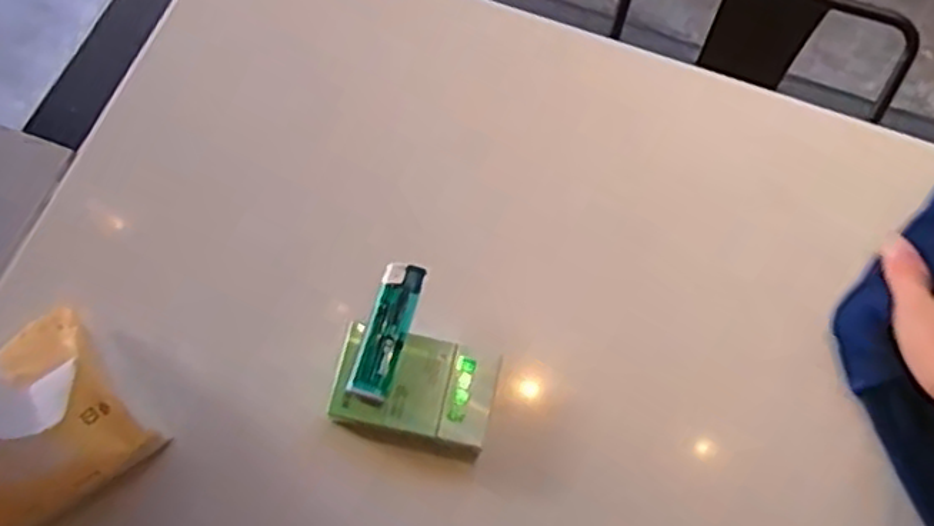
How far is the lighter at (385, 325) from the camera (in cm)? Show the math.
Edges: (409, 264), (364, 400)
Actual size ≈ 8.2 cm
Size in pixels = sqrt((409 - 364)^2 + (400 - 264)^2) = 143 px
Focal length ≈ 840 px
Depth = focal length * actual size / size in pixels = 840 * 8.2 / 143 = 48.2 cm
